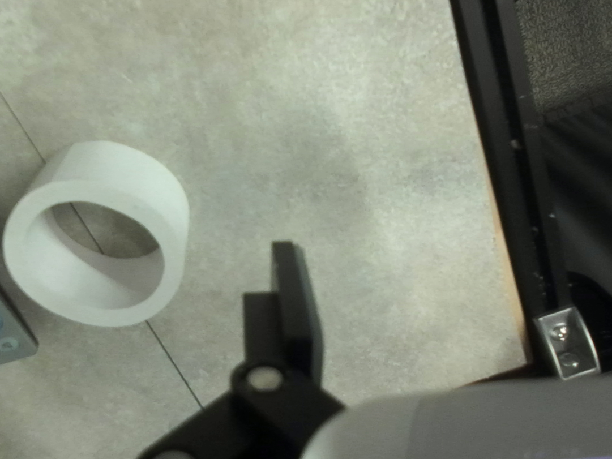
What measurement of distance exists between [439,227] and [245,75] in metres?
0.11

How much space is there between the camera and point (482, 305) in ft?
0.98

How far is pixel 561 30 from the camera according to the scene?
112.0 cm

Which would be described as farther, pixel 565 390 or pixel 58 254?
pixel 58 254

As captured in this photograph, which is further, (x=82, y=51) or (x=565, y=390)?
(x=82, y=51)

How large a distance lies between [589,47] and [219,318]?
1070 millimetres

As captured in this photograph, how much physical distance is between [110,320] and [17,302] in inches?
2.66

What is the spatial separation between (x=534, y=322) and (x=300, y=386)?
226mm

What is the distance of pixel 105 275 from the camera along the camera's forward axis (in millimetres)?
247

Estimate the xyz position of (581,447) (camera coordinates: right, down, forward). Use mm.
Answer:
(34, 27, 79)

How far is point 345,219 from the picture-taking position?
0.27 meters

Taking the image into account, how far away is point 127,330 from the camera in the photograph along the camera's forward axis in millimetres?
282

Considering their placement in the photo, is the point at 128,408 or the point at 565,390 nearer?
the point at 565,390

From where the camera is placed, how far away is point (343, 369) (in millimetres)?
307

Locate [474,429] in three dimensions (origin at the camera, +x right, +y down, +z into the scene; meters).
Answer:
(0.022, 0.026, 0.081)

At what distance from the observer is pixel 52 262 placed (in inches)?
9.15

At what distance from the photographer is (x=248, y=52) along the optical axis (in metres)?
0.23
